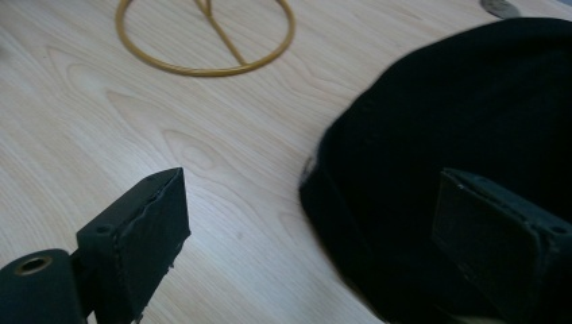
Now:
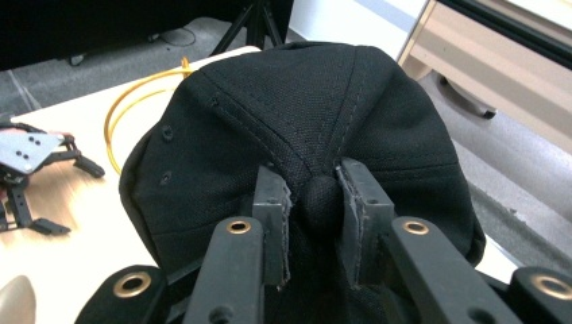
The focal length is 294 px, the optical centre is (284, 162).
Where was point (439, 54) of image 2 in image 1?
out of view
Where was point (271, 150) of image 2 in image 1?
moved
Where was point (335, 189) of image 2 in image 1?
moved
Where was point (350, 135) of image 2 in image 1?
moved
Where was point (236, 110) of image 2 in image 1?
moved
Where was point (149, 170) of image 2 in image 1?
moved
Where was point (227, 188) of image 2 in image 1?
moved
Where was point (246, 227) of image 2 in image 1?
moved
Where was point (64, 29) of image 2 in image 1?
out of view
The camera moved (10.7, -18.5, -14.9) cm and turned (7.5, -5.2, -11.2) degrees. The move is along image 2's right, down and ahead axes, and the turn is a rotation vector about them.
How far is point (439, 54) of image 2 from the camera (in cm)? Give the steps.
In image 1: out of view, so can't triangulate
Depth ~ 130.9 cm
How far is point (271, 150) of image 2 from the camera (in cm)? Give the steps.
In image 1: it moved, so can't triangulate
Depth ~ 10.1 cm
